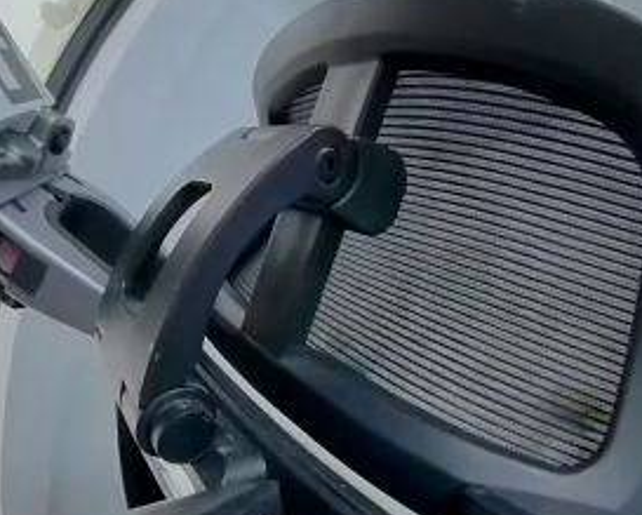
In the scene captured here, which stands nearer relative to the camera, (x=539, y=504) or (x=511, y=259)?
(x=539, y=504)

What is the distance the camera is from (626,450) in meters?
0.070

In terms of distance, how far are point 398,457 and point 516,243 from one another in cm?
7.6

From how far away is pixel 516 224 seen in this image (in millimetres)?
104

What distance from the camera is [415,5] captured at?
122 millimetres

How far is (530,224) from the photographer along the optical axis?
0.103 m

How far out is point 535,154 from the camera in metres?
0.105

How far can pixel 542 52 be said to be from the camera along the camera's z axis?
100 mm

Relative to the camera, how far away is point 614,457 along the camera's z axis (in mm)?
71

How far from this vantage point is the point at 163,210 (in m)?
0.132

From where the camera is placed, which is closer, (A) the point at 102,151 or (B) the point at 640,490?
(B) the point at 640,490

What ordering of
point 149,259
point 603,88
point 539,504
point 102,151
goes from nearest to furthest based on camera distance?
point 539,504
point 603,88
point 149,259
point 102,151

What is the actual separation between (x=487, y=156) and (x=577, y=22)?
0.059 m

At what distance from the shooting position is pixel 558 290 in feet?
0.313

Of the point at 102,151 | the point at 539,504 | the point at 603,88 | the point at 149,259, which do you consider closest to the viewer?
the point at 539,504

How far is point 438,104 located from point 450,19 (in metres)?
0.032

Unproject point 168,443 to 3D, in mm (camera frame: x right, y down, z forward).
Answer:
(-46, 52, 93)

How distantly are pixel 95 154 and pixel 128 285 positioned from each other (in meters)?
0.541

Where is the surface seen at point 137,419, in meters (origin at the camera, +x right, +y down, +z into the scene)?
(-0.055, 0.045, 0.093)

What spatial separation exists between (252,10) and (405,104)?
66.6cm

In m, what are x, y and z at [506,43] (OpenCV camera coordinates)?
(0.060, -0.076, 0.106)

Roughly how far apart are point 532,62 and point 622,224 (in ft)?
0.202
